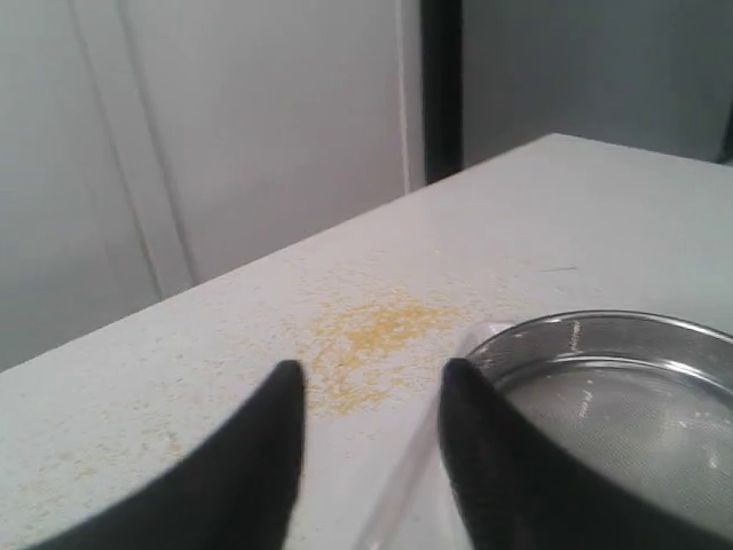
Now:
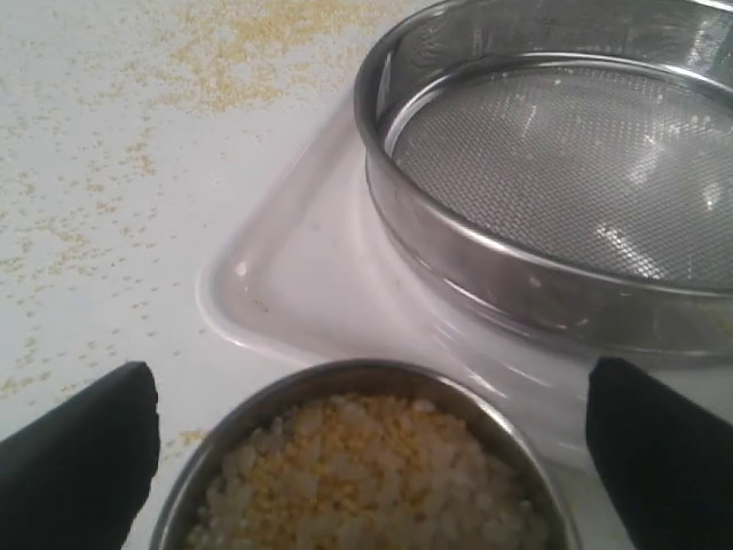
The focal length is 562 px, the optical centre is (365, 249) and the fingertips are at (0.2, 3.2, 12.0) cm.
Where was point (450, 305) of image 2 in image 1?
out of view
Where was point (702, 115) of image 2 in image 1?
[702, 409]
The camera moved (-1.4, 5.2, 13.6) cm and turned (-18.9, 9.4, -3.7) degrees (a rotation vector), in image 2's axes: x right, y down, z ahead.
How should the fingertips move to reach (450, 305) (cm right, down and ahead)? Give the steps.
Match in image 1: out of view, so can't triangulate
Depth ~ 21.4 cm
Right of the camera = (x - centre x) * depth / focal length = (450 - 365) * 21.4 / 562 = 3.2 cm
Down from the camera = (y - centre y) * depth / focal length = (305 - 249) * 21.4 / 562 = 2.1 cm
Offset = (right, down, depth) - fingertips = (3.2, 2.1, 21.4) - (0.2, 3.2, 12.0) = (3.0, -1.1, 9.4) cm
Between the fingers? no
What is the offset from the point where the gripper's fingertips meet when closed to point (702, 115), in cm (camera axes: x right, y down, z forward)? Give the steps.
Match in image 1: (702, 409)
Lens distortion: small
With the camera's turn undone = (702, 409) rotated by (18.9, -9.4, 3.7) degrees = (572, 231)
Parallax in x = 572 - 702 = -130 px
Pixels from centre = 572 - 365 = 207 px
Depth = (focal length * move right - pixels from centre * move ahead) / parallax = (562 * (-1.4) - 207 * 13.6) / (-130) = (-786.8 - 2815.2) / (-130) = -3602 / (-130) = 27.7 cm
Right of the camera ~ 16.4 cm
Down from the camera ~ -6.6 cm
Offset = (right, down, depth) - fingertips = (16.4, -6.6, 27.7) - (0.2, 3.2, 12.0) = (16.2, -9.8, 15.7) cm
Between the fingers? no
